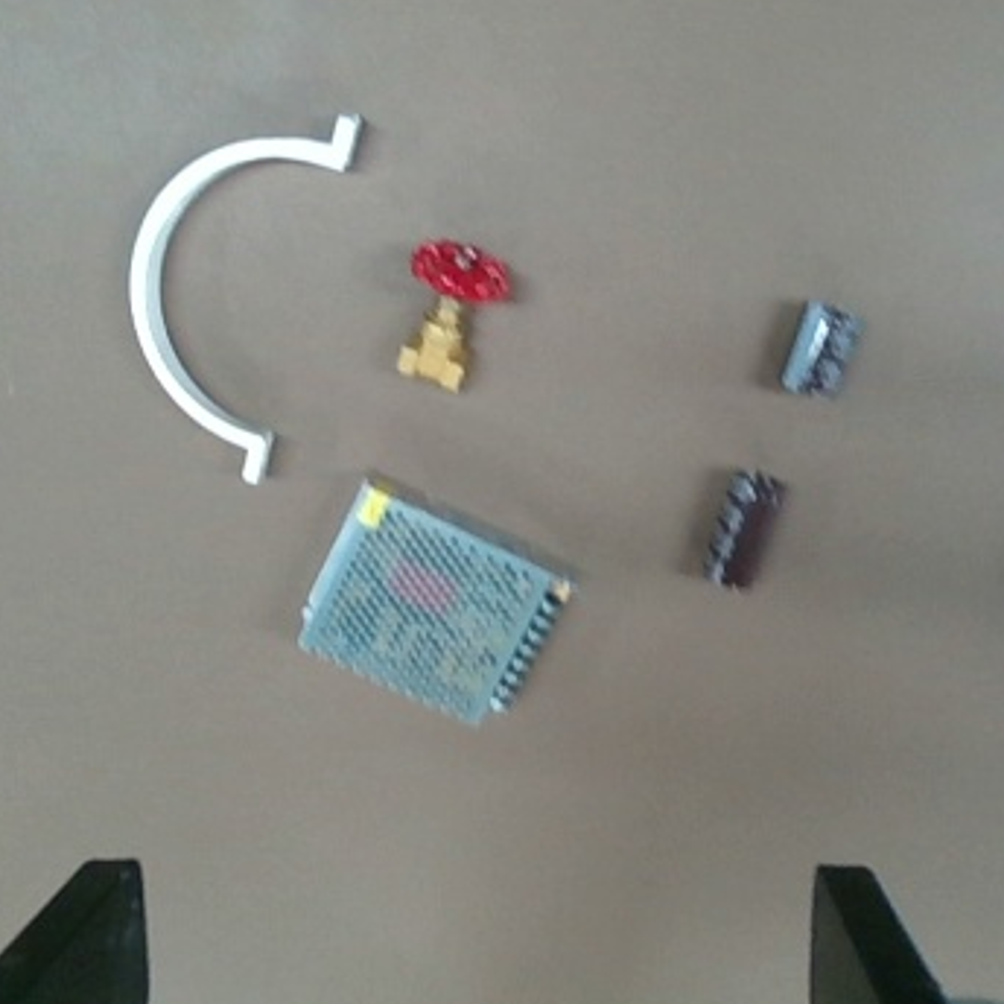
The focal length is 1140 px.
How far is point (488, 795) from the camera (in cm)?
68.6
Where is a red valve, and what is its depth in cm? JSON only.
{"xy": [459, 269], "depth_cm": 57.6}
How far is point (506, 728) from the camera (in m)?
0.675
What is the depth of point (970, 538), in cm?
64.9
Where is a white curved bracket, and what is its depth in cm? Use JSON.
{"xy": [328, 153], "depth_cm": 57.7}
